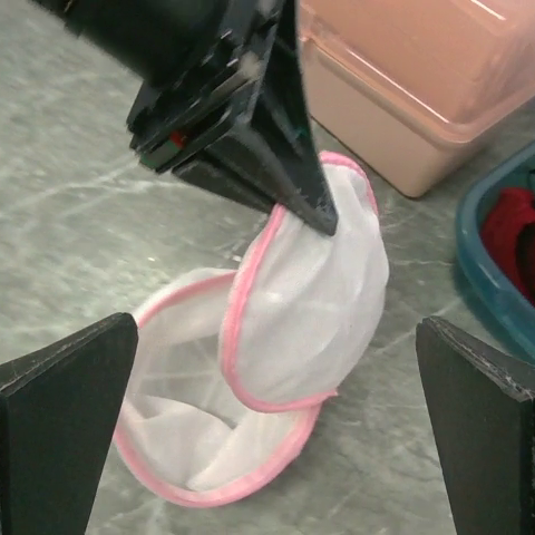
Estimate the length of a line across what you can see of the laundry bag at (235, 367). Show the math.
Actual span ≈ 20.1 cm
Edge pixels: (124, 460), (383, 245)
Apparent span = √((383 - 124)² + (460 - 245)²) = 337 px
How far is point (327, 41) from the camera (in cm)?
45.2
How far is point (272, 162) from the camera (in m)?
0.198
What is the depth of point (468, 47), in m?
0.376
